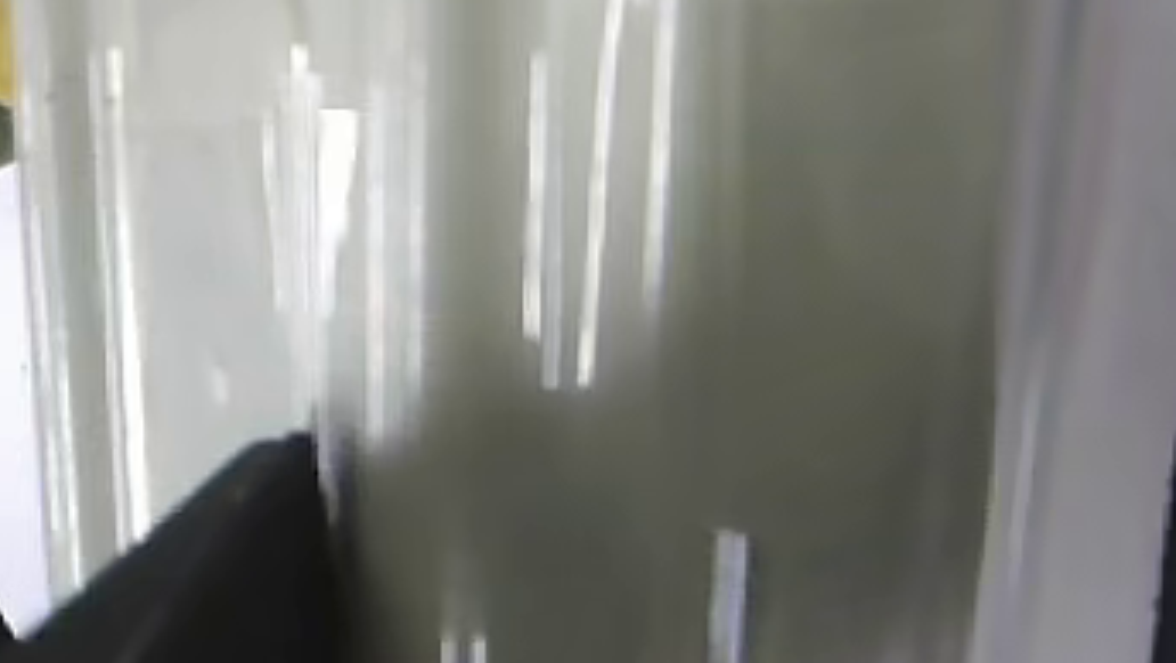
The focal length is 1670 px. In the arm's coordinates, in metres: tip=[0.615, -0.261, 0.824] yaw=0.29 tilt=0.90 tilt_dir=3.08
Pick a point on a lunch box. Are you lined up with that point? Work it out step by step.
Lunch box: at (517, 292)
Spot straight below the gripper: (748, 545)
Error right in the image ≈ 0.013 m, ignoring height (the point only appears left of the landing spot because of the viewpoint)
Error up in the image ≈ 0.024 m
Image right, in the arm's axes = (cos(yaw), sin(yaw)) = (cos(0.29), sin(0.29)) = (0.958, 0.286)
Image up, in the arm's axes = (-sin(yaw), cos(yaw)) = (-0.286, 0.958)
Move = error right × image right + error up × image up = 0.013 × (0.958, 0.286) + 0.024 × (-0.286, 0.958) = (0.006, 0.027) m
Target = tip + move = (0.615, -0.261) + (0.006, 0.027) = (0.621, -0.234) m
Length of the move = √(0.006² + 0.027²) = 0.028 m
Lined up (within 0.02 m)? 0.028 ≥ 0.02, so no
